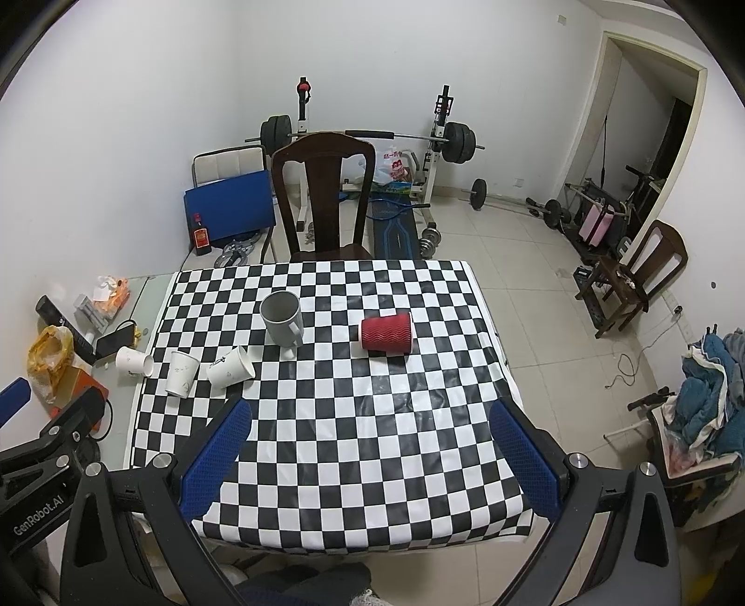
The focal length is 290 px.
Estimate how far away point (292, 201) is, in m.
2.248
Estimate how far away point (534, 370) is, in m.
1.397
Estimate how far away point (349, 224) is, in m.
2.018
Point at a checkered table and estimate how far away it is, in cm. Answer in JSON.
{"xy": [373, 420], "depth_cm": 52.4}
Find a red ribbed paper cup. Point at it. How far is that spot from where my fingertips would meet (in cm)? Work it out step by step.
Where the fingertips would meet: pixel (372, 396), depth ≈ 12.9 cm
Red ribbed paper cup: pixel (388, 333), depth ≈ 56.7 cm
Ahead = object depth - fingertip depth = 56.7 - 12.9 = 43.8 cm
Right of the fingertips ≈ 3.4 cm
Down from the fingertips ≈ -0.3 cm
Straight-line distance = √(ahead² + right² + down²) = √(43.8² + 3.4² + (-0.3)²) = 43.9 cm
